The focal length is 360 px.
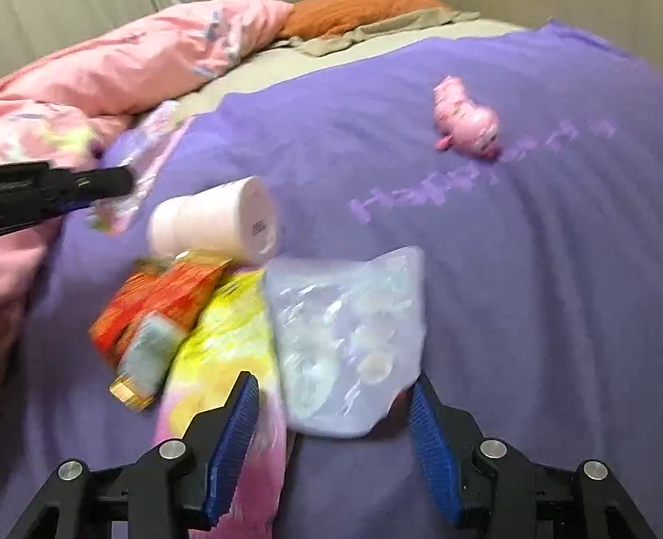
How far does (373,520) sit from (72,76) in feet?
2.173

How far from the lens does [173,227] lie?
0.636 ft

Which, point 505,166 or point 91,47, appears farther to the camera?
point 91,47

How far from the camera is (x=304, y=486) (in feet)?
0.376

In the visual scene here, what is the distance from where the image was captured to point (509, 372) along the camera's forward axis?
0.124 metres

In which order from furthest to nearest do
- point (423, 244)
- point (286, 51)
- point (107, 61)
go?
point (286, 51) → point (107, 61) → point (423, 244)

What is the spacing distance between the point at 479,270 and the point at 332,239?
8.4 centimetres

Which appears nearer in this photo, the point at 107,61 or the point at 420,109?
the point at 420,109

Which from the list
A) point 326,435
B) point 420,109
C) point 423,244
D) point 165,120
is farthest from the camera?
point 420,109

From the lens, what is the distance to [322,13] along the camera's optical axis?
0.679 metres

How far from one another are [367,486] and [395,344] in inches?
2.10

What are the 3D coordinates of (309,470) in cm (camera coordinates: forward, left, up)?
(11.9, 0.8, -7.4)

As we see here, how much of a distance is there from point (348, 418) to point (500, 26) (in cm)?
88.4

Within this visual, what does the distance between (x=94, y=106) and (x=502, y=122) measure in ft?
1.947

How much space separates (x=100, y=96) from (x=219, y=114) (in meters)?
0.249

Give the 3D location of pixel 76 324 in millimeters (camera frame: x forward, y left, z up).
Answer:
(204, 178, -35)

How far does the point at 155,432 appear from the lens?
0.459 ft

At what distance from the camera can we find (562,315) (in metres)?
0.132

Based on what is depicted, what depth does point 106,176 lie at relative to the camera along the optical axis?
0.582 ft

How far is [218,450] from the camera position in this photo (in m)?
0.075

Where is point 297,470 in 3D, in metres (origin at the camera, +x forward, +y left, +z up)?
(0.119, 0.013, -0.074)

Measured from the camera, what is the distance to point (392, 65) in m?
0.441

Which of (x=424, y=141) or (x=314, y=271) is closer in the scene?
(x=314, y=271)
